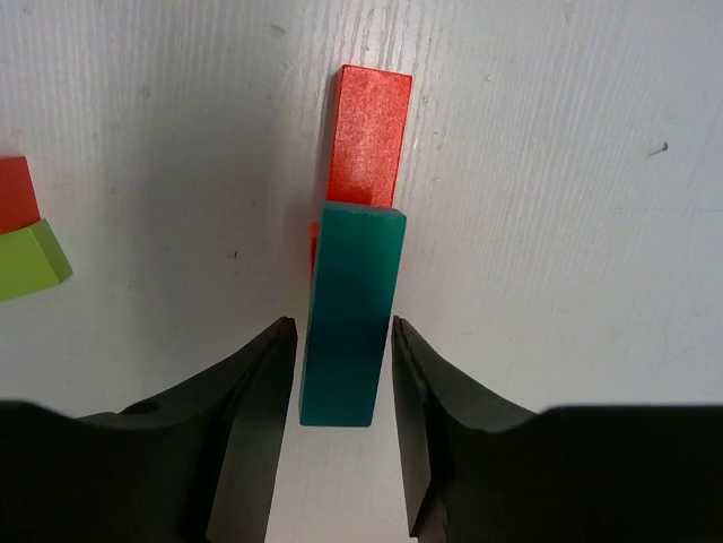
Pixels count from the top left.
- Suppose the loose red block seen at x=17, y=190 was accidentally set down in the teal bar seen at x=351, y=311's spot. To return it, should it go left or right in this view?
- Left
- Sweeping across the picture rightward, which of the teal bar seen at x=351, y=311 or the loose red block seen at x=17, y=190 gets touched last?
- The teal bar
